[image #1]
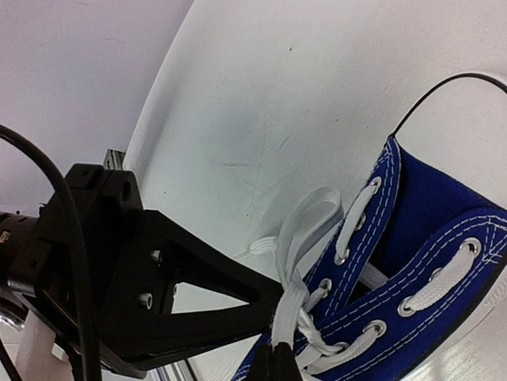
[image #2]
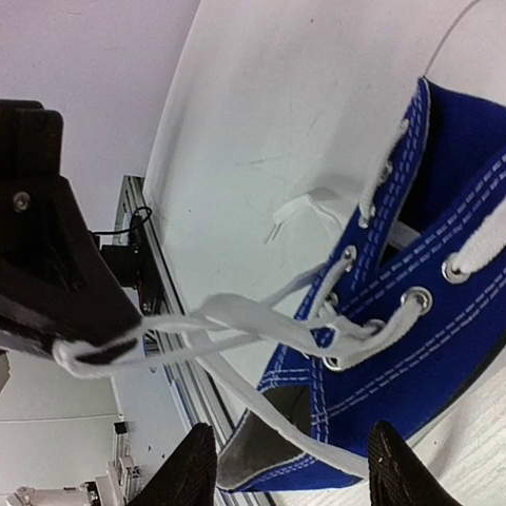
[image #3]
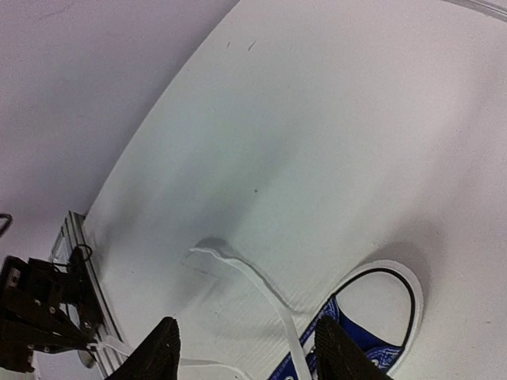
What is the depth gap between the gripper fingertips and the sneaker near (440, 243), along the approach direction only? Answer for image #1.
approx. 2.3 cm
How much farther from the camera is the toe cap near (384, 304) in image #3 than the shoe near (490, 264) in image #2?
7.6 cm
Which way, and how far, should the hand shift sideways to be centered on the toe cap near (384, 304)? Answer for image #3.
right by 9.9 cm
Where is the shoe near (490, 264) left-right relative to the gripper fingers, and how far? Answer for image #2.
right by 5.6 cm
